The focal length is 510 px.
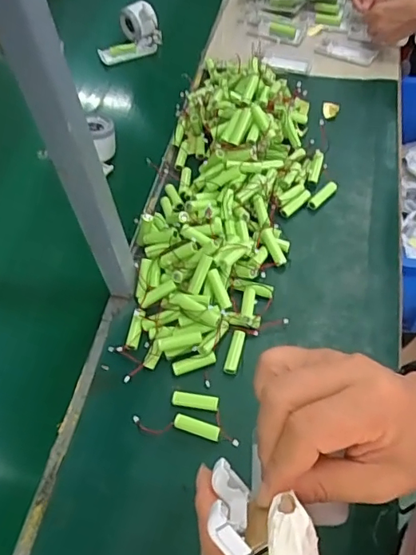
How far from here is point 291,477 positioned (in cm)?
23.0

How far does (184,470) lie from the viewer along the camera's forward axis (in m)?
0.519

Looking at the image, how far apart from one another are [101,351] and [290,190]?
33.1cm

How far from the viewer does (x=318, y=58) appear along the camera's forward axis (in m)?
0.894

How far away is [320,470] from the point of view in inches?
9.62

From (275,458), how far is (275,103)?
24.27 inches

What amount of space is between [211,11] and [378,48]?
0.582m

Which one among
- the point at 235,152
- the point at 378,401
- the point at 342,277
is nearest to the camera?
the point at 378,401

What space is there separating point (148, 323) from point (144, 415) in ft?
0.352

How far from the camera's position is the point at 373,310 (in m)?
0.593

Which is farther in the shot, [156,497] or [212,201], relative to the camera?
[212,201]

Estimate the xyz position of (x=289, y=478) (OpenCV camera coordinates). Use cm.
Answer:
(3.7, 9.1, 23.1)

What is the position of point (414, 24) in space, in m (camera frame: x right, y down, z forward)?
(0.318, -0.392, 0.772)

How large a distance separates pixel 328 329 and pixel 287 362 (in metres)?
0.323

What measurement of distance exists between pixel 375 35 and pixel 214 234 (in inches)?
19.46

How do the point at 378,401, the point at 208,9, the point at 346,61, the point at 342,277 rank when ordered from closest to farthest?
1. the point at 378,401
2. the point at 342,277
3. the point at 346,61
4. the point at 208,9

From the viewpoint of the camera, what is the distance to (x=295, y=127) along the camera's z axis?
0.773m

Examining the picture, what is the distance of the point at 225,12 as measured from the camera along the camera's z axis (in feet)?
3.352

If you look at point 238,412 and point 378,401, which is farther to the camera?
point 238,412

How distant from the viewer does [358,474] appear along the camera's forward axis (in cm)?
24.4

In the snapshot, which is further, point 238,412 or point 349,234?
point 349,234

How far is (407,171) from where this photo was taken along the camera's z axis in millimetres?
929

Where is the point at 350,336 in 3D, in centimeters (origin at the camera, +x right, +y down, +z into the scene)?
(16.5, 6.8, 58.1)
